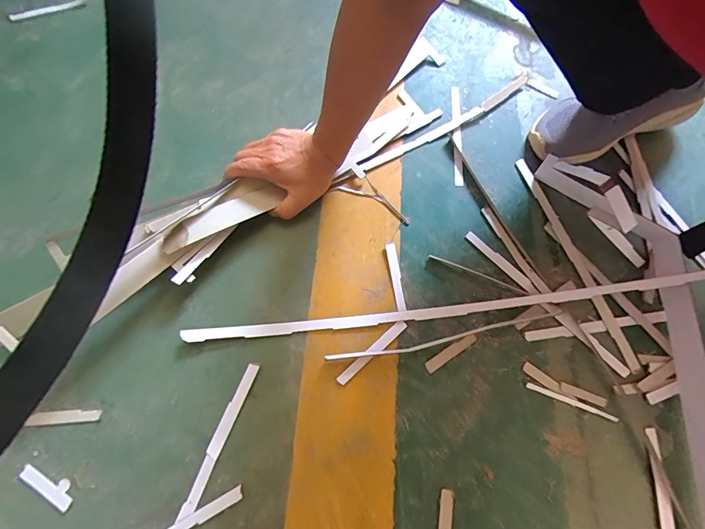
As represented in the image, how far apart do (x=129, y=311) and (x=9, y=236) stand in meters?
0.183

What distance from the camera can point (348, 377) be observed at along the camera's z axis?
40.4 cm

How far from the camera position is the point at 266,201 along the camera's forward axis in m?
0.453

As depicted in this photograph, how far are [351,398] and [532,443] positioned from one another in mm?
191

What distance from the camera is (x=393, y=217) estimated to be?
480 mm

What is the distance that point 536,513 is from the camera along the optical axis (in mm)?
364

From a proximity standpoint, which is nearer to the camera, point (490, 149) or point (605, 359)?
point (605, 359)

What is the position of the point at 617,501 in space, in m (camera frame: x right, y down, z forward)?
(0.263, 0.234, 0.371)

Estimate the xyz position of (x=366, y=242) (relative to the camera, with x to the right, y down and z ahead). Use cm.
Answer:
(1.8, -2.8, 46.8)

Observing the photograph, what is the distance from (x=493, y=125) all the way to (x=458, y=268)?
8.92 inches

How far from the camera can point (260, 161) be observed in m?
0.438

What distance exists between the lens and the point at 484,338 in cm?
42.2

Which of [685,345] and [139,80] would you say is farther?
[139,80]

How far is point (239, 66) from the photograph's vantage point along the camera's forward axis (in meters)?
0.552

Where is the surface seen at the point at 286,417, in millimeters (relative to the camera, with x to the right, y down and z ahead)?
(-69, 161, 393)

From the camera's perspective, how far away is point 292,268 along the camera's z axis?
0.459m

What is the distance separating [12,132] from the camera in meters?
0.516

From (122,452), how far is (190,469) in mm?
72

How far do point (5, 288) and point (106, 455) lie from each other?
238mm

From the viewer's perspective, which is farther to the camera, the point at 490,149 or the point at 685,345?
the point at 490,149

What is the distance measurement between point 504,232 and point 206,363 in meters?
0.386

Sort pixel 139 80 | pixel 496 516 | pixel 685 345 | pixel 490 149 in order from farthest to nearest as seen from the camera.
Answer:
pixel 139 80 > pixel 490 149 > pixel 685 345 > pixel 496 516

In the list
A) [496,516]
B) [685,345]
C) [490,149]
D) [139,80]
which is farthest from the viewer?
[139,80]
